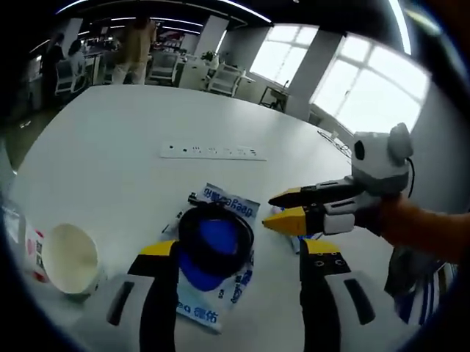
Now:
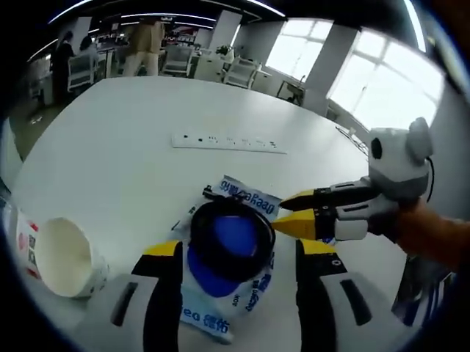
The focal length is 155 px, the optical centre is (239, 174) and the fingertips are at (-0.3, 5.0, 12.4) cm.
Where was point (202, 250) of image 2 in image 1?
[189, 249]
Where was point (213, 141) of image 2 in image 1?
[196, 151]
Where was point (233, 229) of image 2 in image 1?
[216, 231]
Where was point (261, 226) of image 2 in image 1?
[241, 228]
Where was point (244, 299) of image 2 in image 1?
[229, 292]
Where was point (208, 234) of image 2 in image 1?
[194, 235]
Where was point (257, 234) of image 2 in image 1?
[238, 234]
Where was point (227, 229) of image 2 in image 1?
[211, 230]
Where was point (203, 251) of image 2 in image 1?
[191, 250]
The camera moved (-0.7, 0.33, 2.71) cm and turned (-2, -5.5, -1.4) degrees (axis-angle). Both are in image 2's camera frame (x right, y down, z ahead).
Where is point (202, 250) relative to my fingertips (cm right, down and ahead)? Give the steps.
Match in image 1: (189, 249)
Lens distortion: too large to triangulate
Depth ~ 14.9 cm
Right of the camera ~ -4.0 cm
Down from the camera ~ 8.2 cm
From the fingertips = (right, down, depth) - fingertips = (-4.0, 8.2, 14.9) - (-0.3, 5.0, 12.4) = (-3.7, 3.2, 2.5) cm
Is that point where the fingertips would close? no
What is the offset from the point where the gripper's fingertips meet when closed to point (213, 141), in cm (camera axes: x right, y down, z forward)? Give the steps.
Match in image 1: (196, 151)
Lens distortion: small
Corrected for the turn = (196, 151) rotated by (2, 5.5, 1.4) degrees = (212, 145)
Shift in y = 145 - 141 = 4 px, too small to triangulate
Depth ~ 32.7 cm
Right of the camera ~ -5.6 cm
Down from the camera ~ -7.1 cm
From the fingertips = (right, down, depth) - fingertips = (-5.6, -7.1, 32.7) - (-0.3, 5.0, 12.4) = (-5.3, -12.1, 20.3) cm
Is that point where the fingertips would close? no
